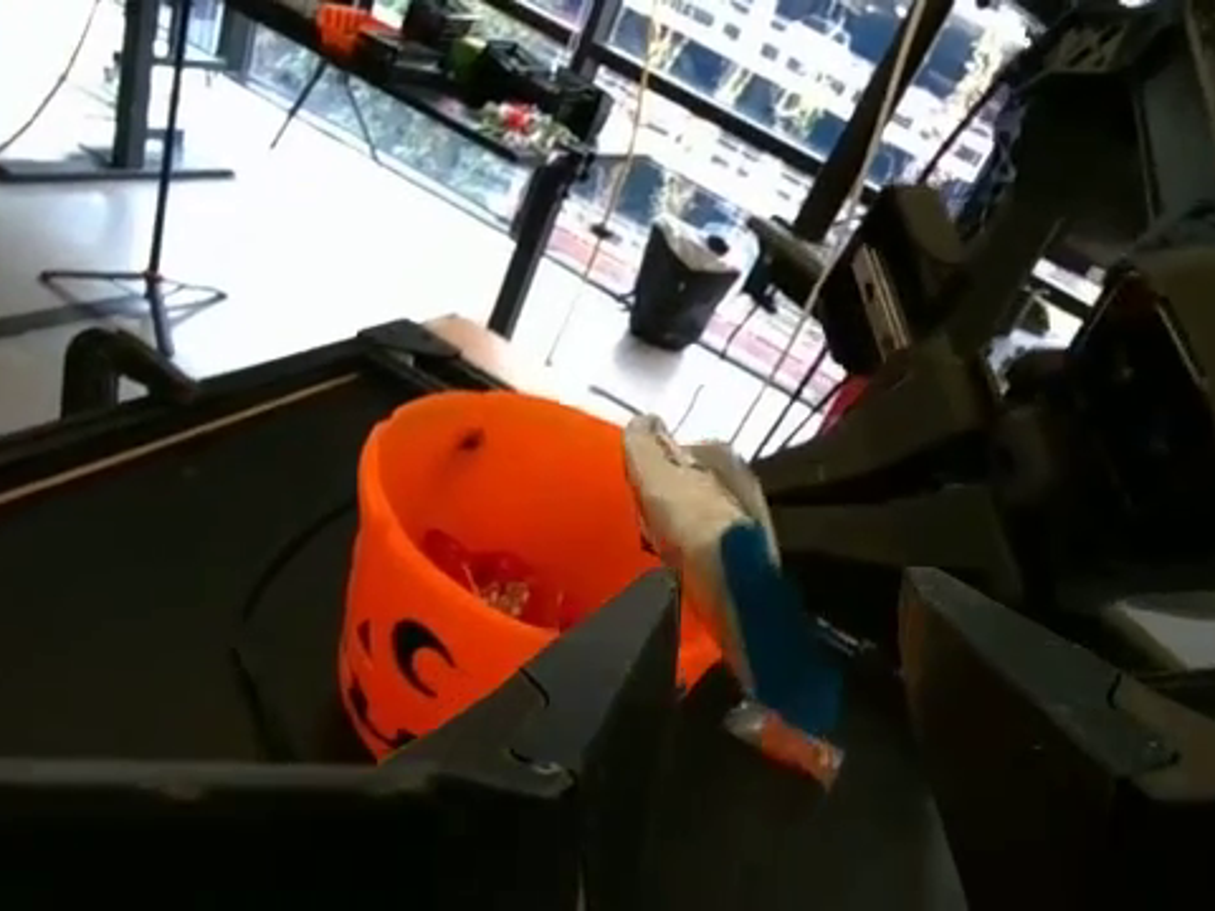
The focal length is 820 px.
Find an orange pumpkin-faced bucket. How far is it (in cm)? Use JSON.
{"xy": [492, 469], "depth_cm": 41.8}
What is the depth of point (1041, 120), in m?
0.401
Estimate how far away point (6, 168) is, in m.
2.232
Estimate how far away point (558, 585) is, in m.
0.444
